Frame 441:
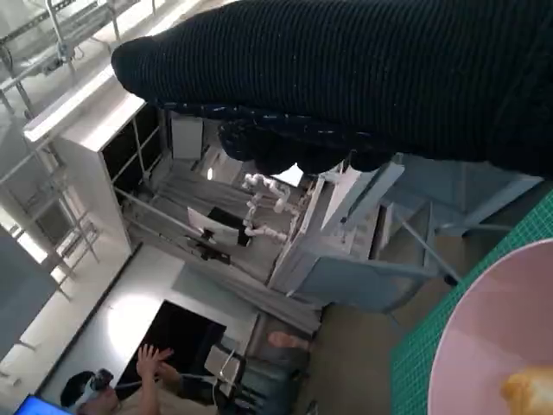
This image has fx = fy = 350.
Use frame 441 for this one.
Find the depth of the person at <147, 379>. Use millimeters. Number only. 1332
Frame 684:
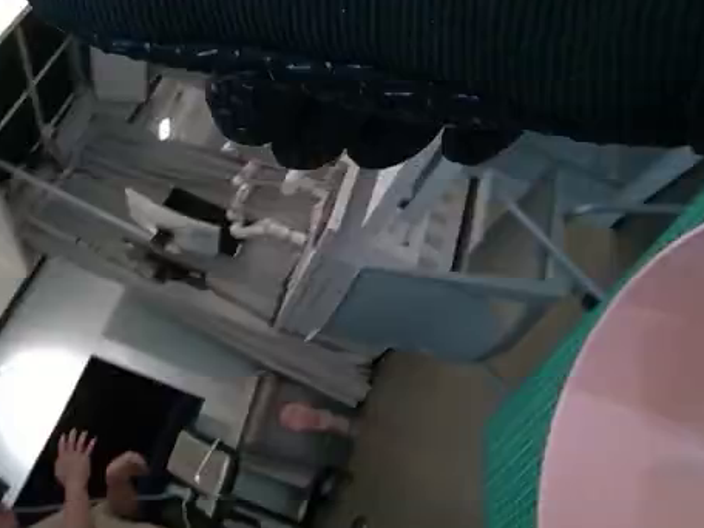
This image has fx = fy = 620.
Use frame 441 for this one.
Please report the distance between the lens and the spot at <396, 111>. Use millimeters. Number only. 69
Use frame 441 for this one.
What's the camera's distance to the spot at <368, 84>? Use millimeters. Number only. 69
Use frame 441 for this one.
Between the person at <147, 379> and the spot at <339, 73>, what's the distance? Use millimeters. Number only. 1527
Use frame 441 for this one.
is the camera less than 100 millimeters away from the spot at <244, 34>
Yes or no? yes
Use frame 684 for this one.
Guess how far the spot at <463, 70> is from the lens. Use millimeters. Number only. 69
